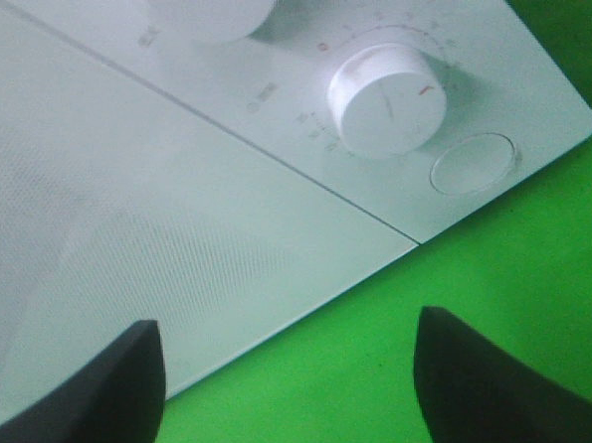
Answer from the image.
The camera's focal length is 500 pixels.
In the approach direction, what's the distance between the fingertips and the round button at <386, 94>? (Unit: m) 0.056 m.
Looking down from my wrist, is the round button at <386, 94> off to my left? No.
